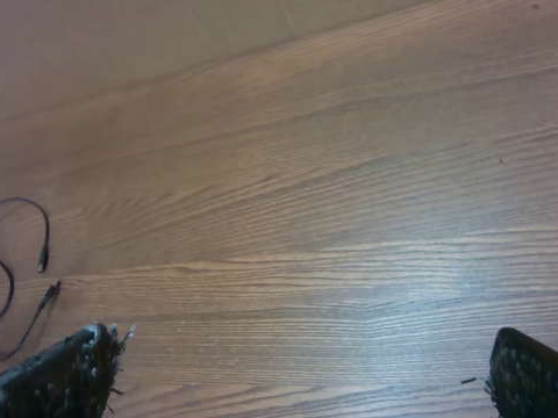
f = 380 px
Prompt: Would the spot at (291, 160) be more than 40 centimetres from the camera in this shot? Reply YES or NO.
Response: YES

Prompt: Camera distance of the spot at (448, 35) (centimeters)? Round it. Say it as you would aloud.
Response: Fifty-three centimetres

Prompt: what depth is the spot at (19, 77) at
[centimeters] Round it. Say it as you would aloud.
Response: Seventy-seven centimetres

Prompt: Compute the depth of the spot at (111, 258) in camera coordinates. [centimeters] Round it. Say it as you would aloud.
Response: Sixty-three centimetres

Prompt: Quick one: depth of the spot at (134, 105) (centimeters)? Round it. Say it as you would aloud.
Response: Seventy-four centimetres

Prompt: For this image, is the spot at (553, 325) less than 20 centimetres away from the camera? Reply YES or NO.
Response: NO

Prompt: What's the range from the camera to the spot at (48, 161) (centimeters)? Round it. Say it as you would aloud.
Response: Seventy-eight centimetres

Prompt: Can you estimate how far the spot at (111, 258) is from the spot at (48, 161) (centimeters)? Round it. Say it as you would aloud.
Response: Thirty centimetres

